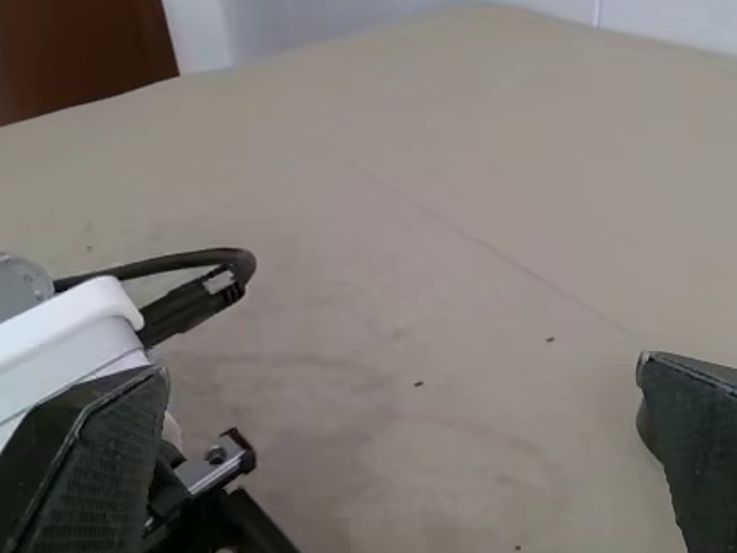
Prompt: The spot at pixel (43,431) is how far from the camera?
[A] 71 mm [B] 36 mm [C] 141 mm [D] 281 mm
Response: A

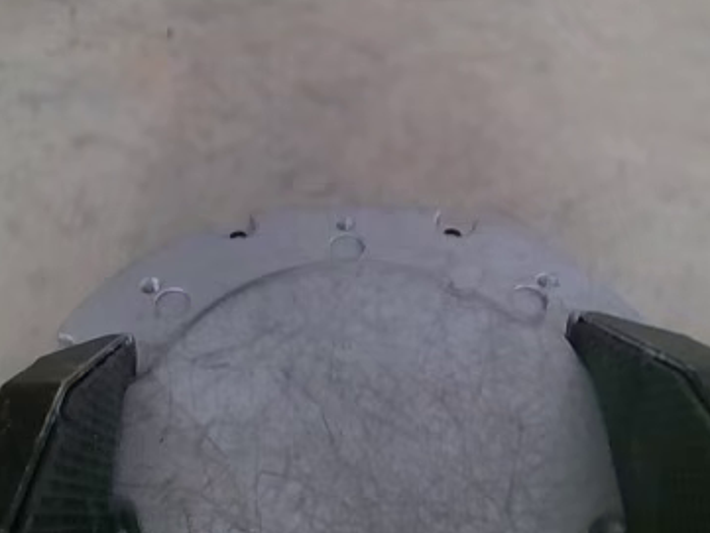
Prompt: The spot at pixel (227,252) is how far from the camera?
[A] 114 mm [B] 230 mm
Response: A

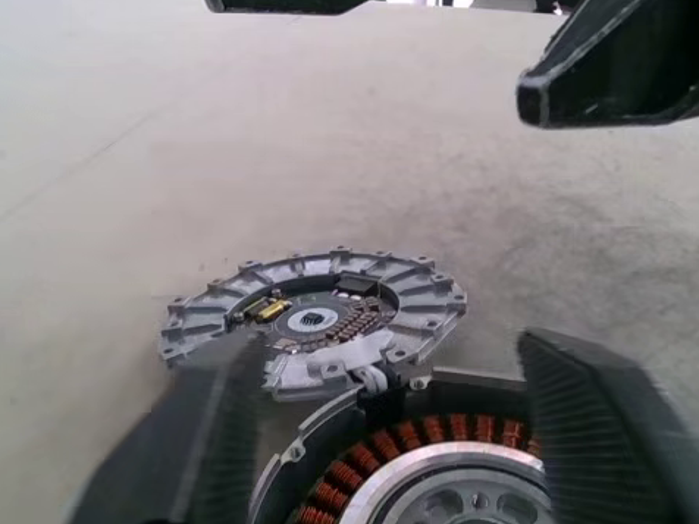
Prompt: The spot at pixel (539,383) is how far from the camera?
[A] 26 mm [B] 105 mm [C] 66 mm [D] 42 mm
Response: B

